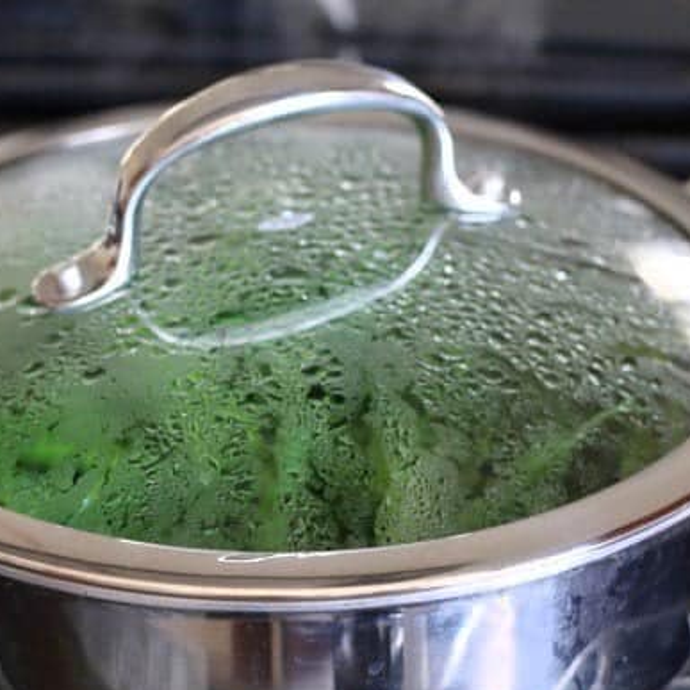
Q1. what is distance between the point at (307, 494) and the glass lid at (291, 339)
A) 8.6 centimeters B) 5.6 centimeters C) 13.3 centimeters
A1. B)

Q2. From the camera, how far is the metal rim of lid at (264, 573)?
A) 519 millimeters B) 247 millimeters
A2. A)

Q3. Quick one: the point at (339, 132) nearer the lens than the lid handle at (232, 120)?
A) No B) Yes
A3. A)

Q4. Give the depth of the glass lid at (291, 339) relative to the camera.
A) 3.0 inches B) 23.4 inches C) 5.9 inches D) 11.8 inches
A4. B)

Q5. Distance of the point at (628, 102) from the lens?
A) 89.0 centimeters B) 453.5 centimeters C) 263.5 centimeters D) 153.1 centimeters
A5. A)

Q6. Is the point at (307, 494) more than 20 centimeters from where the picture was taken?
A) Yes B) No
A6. A)

